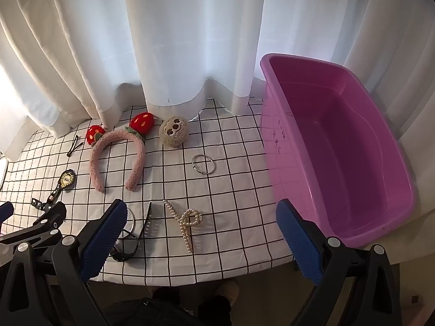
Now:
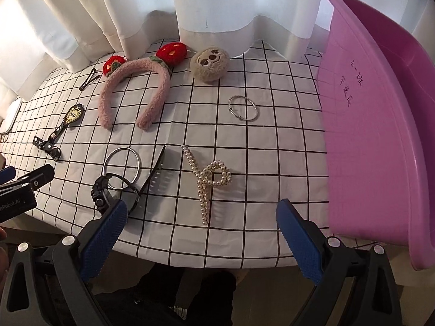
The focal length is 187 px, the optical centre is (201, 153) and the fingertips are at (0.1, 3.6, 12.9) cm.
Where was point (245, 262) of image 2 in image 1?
[224, 273]
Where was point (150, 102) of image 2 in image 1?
[133, 168]
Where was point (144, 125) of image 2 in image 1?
[131, 187]
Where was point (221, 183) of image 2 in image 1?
[196, 223]
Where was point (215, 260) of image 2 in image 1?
[203, 275]
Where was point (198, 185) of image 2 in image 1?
[180, 226]
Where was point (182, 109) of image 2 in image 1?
[158, 171]
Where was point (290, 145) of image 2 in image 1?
[242, 186]
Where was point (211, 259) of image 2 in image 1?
[200, 276]
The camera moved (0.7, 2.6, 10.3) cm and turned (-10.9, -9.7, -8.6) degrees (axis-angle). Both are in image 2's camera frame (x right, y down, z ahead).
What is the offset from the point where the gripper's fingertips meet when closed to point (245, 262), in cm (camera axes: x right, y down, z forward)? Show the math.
In image 1: (224, 273)
Lens distortion: too large to triangulate
Depth by eye ≈ 20.5 cm
Right of the camera ≈ 5.6 cm
Down from the camera ≈ 13.9 cm
Offset = (right, down, depth) - fingertips = (5.6, 13.9, 20.5) - (0.1, 3.6, 12.9) = (5.5, 10.3, 7.6) cm
Between the fingers? no
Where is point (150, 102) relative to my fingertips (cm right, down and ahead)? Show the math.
In image 1: (133, 168)
Lens distortion: too large to triangulate
Depth by eye ≈ 29.0 cm
Right of the camera ≈ -8.4 cm
Down from the camera ≈ -8.3 cm
Offset = (right, down, depth) - fingertips = (-8.4, -8.3, 29.0) - (0.1, 3.6, 12.9) = (-8.5, -11.9, 16.1) cm
Between the fingers? no
